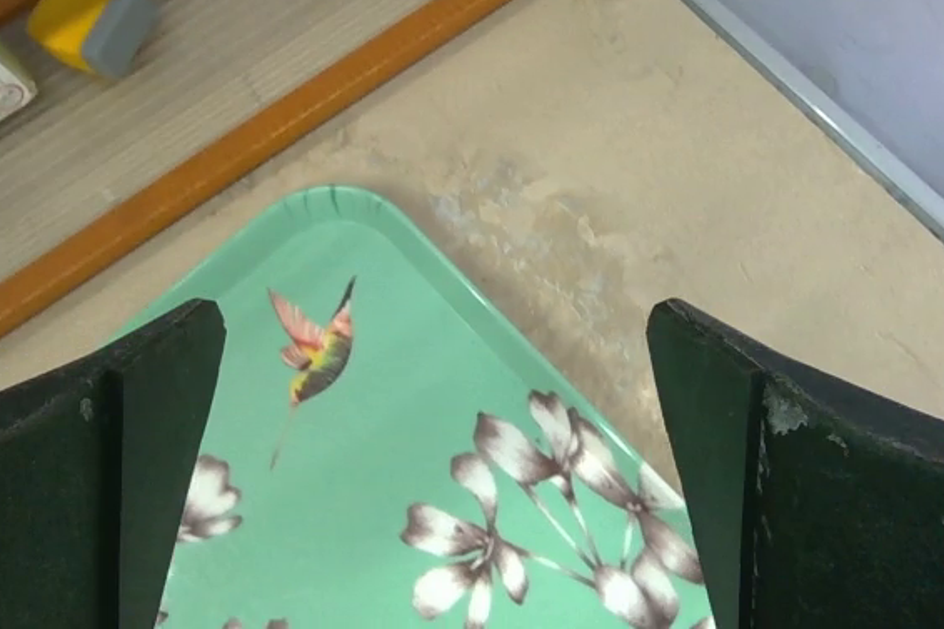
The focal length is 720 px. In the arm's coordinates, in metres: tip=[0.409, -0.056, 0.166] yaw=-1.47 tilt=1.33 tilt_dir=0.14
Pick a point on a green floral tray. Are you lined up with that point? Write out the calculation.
Green floral tray: pixel (421, 491)
Spot straight below the gripper: (508, 434)
Error right in the picture ≈ -0.034 m
Error up in the picture ≈ -0.021 m
Picture right, in the arm's axes = (cos(yaw), sin(yaw)) = (cos(-1.47), sin(-1.47)) = (0.101, -0.995)
Picture up, in the arm's axes = (-sin(yaw), cos(yaw)) = (0.995, 0.101)
Move = error right × picture right + error up × picture up = -0.034 × (0.101, -0.995) + (-0.021) × (0.995, 0.101) = (-0.024, 0.032) m
New position = tip + move = (0.409, -0.056) + (-0.024, 0.032) = (0.385, -0.024) m
Distance to move = √((-0.024)² + 0.032²) = 0.040 m
Lined up (within 0.02 m)? 0.040 ≥ 0.02, so no
